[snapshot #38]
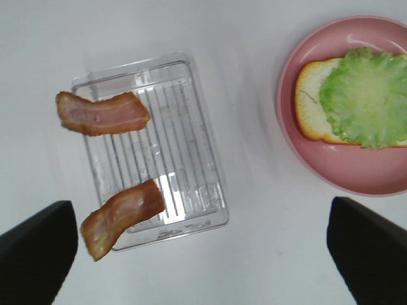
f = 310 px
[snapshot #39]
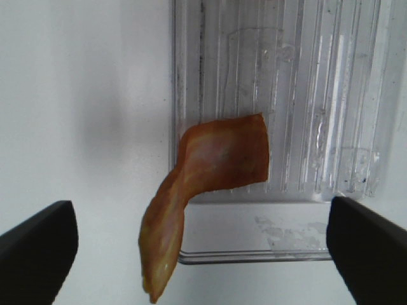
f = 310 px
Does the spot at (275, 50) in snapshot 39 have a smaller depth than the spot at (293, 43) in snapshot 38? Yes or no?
Yes

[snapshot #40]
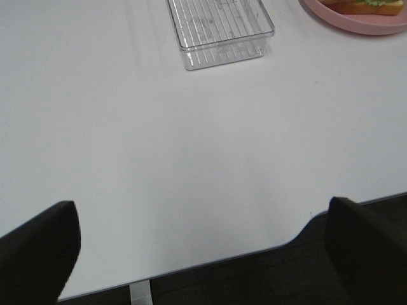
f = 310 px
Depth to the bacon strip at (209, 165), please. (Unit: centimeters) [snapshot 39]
18.6

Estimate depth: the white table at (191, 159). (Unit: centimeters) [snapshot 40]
38.4

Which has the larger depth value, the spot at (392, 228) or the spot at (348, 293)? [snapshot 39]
spot at (348, 293)

